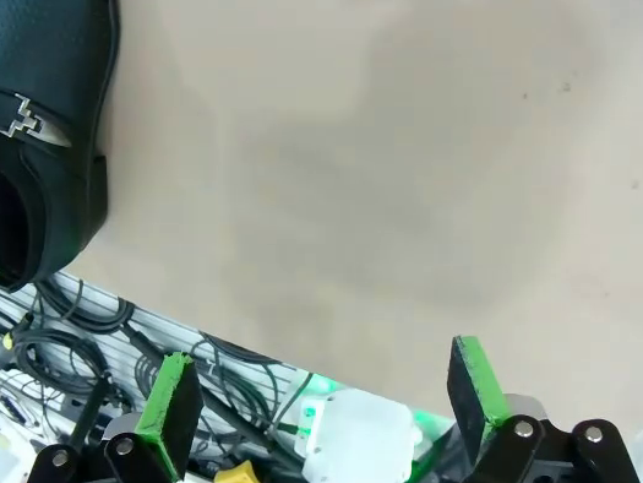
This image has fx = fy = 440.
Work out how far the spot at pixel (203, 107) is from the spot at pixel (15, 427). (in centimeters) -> 100.0
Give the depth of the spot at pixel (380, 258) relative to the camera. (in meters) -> 0.299
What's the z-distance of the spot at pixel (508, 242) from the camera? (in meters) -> 0.275
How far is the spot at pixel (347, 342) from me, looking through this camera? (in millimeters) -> 348
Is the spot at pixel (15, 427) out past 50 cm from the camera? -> yes
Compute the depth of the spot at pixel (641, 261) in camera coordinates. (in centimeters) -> 26.0
